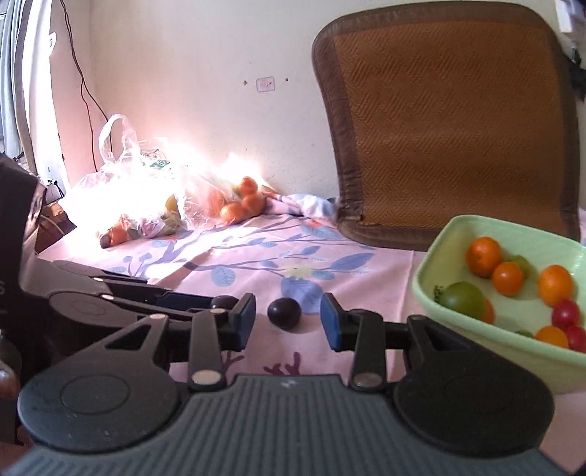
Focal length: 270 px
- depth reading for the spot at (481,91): 24.3 cm
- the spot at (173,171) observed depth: 43.7 cm
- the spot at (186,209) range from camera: 37.5 cm
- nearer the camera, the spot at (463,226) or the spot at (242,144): the spot at (463,226)
